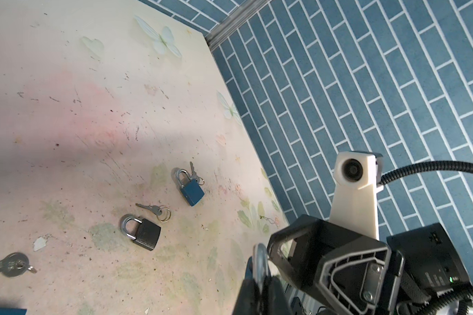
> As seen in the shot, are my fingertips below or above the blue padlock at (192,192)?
The fingertips appear below the blue padlock at (192,192) in the shot.
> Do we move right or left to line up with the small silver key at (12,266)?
Hmm, left.
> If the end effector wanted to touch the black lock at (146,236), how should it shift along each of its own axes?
Shift 14.9 cm left, 14.2 cm down and 17.2 cm forward.
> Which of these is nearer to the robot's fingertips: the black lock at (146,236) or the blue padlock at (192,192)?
closer: the black lock
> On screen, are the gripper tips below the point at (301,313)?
No.
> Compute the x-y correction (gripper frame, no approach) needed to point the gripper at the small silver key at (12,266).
You'd move 22.0 cm left and 8.7 cm down.
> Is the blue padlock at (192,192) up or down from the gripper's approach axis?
The gripper should go down.
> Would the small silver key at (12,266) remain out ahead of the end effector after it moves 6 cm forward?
Yes.
